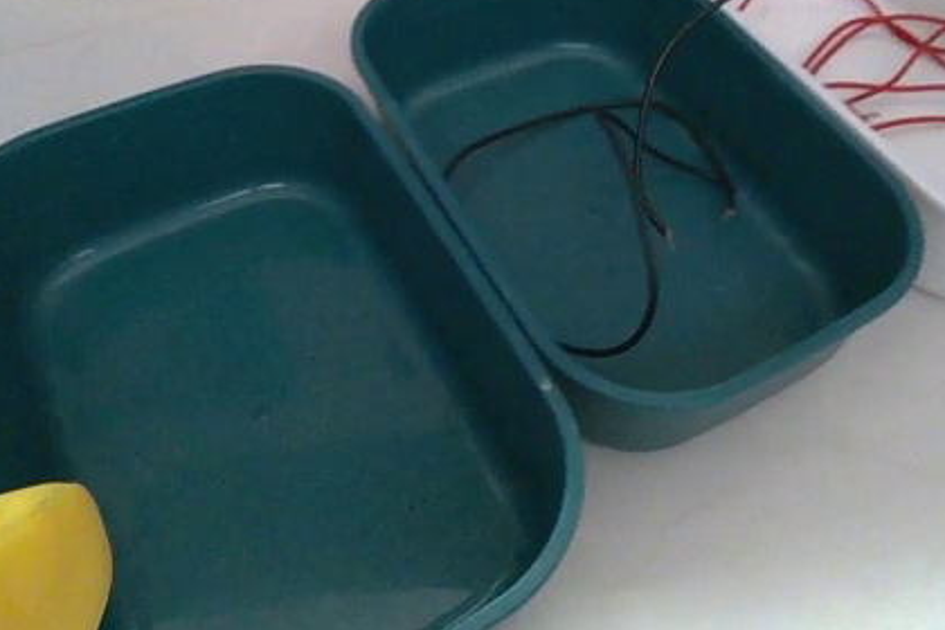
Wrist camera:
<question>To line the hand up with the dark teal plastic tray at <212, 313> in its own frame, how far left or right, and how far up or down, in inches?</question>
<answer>left: 5.3 inches, down: 5.0 inches</answer>
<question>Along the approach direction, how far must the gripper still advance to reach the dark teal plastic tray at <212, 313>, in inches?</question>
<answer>9.3 inches</answer>
